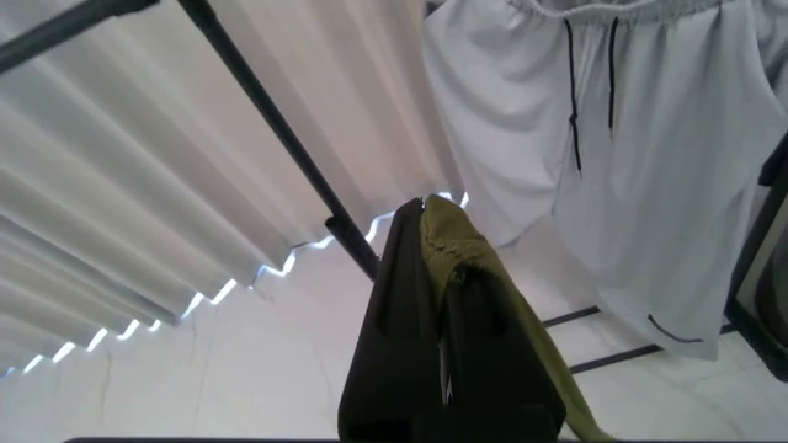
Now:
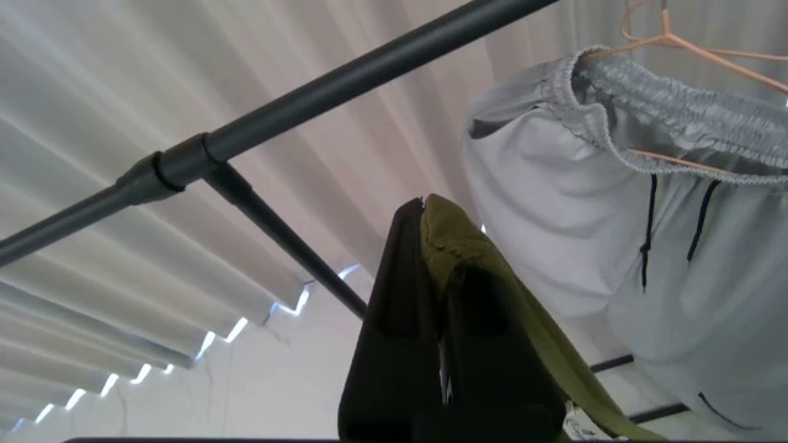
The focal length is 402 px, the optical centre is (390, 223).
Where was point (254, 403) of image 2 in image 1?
[235, 355]
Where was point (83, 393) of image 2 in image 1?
[72, 346]
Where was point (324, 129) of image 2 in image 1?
[314, 80]
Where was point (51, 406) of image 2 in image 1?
[40, 357]
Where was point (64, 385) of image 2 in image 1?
[54, 336]
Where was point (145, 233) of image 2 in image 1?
[141, 176]
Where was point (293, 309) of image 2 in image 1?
[280, 270]
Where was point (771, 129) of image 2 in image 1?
out of view
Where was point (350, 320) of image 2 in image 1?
[334, 280]
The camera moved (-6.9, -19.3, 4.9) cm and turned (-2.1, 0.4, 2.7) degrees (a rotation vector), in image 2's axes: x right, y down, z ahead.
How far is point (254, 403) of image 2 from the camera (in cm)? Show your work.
Match in image 1: (235, 355)
Lens distortion: small
Without the rotation = (235, 355) rotated by (2.1, -0.4, -2.7) degrees = (240, 346)
Parallax in y = 346 − 403 = -57 px
Pixels from centre = 346 − 223 = 123 px
Depth = (focal length × move down − pixels from centre × move ahead) / parallax = (402 × (-19.3) − 123 × 4.9) / (-57) = (-7758.6 − 602.7) / (-57) = -8361.3 / (-57) = 146.7 cm
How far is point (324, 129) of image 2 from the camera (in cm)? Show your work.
Match in image 1: (314, 80)
Lens distortion: small
Without the rotation = (314, 80) rotated by (2.1, -0.4, -2.7) degrees = (303, 67)
Parallax in y = 67 − 129 = -62 px
Pixels from centre = 67 − 223 = -156 px
Depth = (focal length × move down − pixels from centre × move ahead) / parallax = (402 × (-19.3) − (-156) × 4.9) / (-62) = (-7758.6 − (-764.4)) / (-62) = -6994.2 / (-62) = 112.8 cm
